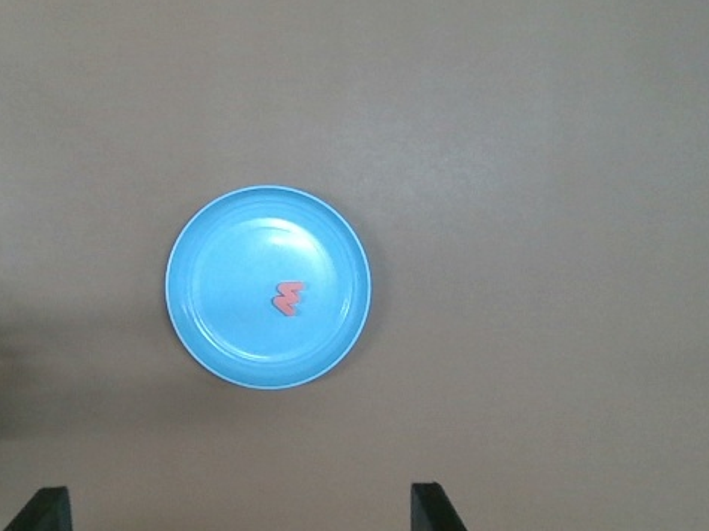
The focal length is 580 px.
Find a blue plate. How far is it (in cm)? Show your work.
Location: (269, 272)
Edge pixels: (166, 287), (370, 287)
Span in pixels = 370 - 166 = 204 px
True span ≈ 19.8 cm
Depth = focal length × true span / span in pixels = 580 × 19.8 / 204 = 56.3 cm
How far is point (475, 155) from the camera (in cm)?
55.9
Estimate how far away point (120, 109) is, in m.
0.569
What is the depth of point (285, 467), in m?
0.596
